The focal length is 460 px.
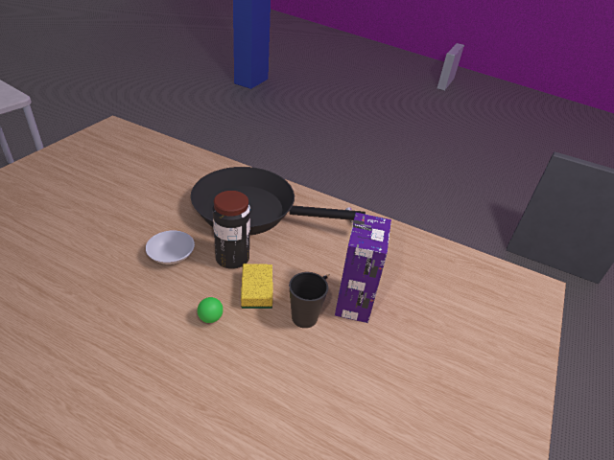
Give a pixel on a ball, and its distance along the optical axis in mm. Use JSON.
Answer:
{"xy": [210, 310], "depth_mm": 798}

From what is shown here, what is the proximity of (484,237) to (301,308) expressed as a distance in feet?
5.21

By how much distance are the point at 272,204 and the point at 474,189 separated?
1667mm

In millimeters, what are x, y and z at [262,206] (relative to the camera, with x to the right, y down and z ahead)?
(-108, -57, 1099)

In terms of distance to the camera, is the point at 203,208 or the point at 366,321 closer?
the point at 366,321

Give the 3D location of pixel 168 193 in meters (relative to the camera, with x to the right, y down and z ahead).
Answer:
(-0.339, -0.090, 1.115)

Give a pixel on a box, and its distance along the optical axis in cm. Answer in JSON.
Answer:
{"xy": [363, 266], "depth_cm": 77.1}

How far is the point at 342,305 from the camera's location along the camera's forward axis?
840 mm

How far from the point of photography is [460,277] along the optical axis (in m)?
0.97

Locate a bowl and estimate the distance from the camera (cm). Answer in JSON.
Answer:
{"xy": [170, 246], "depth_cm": 96.4}

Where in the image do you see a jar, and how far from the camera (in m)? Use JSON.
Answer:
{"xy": [231, 229], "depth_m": 0.861}

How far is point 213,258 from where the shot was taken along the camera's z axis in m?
0.95

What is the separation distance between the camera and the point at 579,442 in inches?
55.01

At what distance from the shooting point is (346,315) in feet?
2.81

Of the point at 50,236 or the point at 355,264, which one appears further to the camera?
the point at 50,236

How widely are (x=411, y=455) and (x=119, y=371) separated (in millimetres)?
473

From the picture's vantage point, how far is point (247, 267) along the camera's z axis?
0.90 metres

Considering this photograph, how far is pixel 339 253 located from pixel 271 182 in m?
0.27

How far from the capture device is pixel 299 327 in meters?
0.84

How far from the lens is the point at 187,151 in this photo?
126.8 cm

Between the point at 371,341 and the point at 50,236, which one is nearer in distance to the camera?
the point at 371,341
